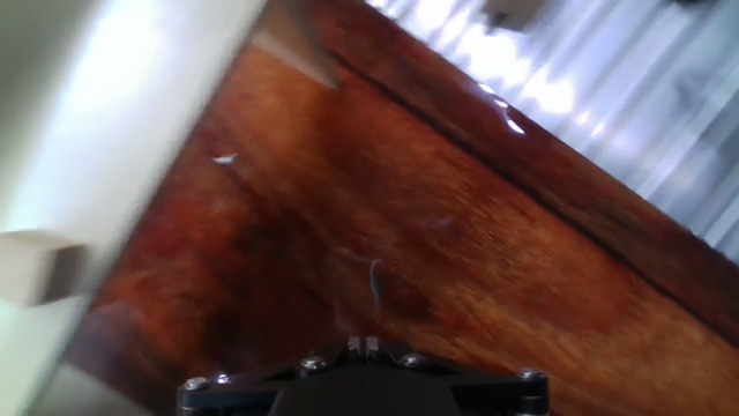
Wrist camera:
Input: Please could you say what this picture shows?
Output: It is a tilted, slightly blurry close view of a glossy reddish-brown wooden surface, with a pale panel and a small block-like piece on the left, a ribbed silvery surface at the upper right, and a black gripper at the bottom.
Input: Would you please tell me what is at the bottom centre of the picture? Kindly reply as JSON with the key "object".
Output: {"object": "black gripper"}
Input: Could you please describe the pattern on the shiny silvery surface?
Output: It has a ribbed pattern of parallel ridges.
Input: Is it more than 50 cm from the camera to the point at column 37, row 266?
Output: no
